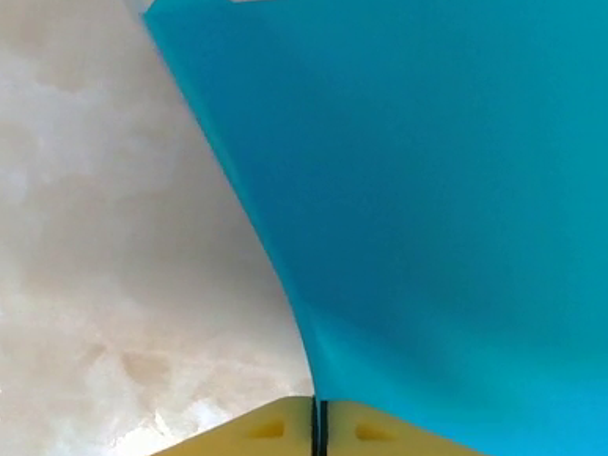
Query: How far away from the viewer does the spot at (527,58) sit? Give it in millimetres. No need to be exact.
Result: 114
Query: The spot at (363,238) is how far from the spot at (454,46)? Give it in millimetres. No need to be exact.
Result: 40
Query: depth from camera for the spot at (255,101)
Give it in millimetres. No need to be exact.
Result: 117
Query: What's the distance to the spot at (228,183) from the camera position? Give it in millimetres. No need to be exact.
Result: 121
